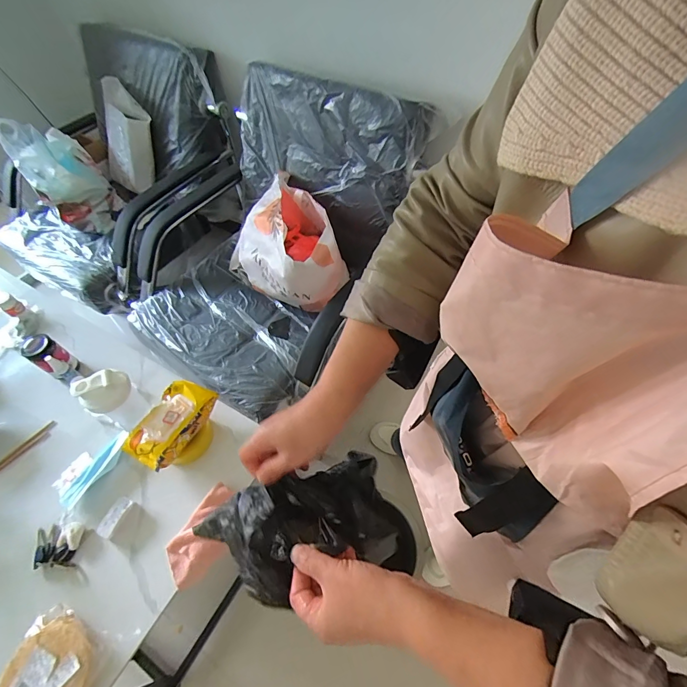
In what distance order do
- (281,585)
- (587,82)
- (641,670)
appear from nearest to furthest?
(587,82) → (641,670) → (281,585)

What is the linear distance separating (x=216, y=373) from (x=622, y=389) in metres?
0.894

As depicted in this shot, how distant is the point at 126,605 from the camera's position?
0.670m

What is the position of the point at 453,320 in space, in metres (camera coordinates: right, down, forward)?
(0.069, -0.015, 0.235)

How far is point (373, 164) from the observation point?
94.9cm

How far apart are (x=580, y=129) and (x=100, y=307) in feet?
4.466

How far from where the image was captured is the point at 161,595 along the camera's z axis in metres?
0.700

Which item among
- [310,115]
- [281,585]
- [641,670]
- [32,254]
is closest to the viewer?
[641,670]

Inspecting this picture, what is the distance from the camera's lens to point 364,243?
1043mm

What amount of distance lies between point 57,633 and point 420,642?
2.334 ft

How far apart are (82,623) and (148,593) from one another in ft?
0.338

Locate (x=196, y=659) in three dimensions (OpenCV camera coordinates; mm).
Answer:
(-388, 831, 983)

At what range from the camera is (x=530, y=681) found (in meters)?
0.221

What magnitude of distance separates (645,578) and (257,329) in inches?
36.97

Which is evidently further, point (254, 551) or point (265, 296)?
point (265, 296)

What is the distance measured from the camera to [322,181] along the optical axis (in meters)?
1.046

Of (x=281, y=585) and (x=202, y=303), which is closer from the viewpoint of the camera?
(x=281, y=585)

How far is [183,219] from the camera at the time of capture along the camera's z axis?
3.650 feet

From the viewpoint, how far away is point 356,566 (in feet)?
0.979

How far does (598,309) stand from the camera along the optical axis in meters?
0.157

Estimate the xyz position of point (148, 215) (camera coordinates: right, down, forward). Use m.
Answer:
(-0.638, -0.420, 1.223)

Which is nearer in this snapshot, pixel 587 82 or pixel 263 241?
pixel 587 82

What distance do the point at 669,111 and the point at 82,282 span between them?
139.1 centimetres
